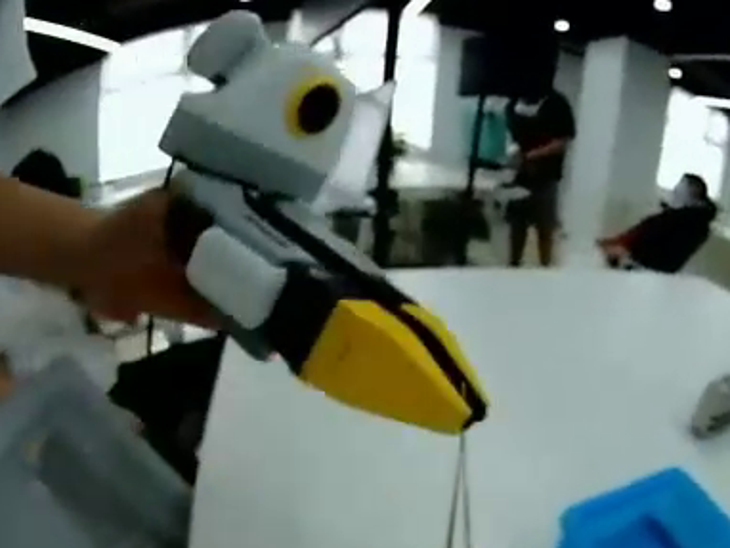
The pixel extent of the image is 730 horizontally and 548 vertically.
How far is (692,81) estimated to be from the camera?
3230 millimetres

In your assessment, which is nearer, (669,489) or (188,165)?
(188,165)

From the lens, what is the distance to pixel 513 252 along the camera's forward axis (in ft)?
8.100

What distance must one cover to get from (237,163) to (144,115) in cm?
407.2

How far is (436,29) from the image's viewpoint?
3.521 meters

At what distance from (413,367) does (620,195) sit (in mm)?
4073

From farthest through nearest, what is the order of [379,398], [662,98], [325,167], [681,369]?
1. [662,98]
2. [681,369]
3. [325,167]
4. [379,398]

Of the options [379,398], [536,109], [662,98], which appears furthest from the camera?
[662,98]

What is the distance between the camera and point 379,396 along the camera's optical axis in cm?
11.4

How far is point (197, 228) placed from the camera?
13.8cm

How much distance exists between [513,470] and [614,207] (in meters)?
3.866

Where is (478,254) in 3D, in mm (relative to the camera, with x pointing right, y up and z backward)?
(685, 127, -2412)

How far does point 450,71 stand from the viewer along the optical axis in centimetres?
368.8

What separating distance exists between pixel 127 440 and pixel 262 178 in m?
0.233

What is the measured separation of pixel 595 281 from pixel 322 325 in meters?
0.800

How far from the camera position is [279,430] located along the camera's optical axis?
0.354m

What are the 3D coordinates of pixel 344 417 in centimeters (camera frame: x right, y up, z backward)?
(-2.2, -13.5, -37.1)

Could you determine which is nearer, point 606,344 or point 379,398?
point 379,398

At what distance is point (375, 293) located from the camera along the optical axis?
0.508ft

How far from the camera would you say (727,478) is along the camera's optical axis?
0.774 ft

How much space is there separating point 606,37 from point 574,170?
4.923 feet

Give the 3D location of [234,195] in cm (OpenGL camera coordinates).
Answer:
(-5.2, 3.2, -15.3)

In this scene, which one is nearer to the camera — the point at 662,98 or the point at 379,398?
the point at 379,398
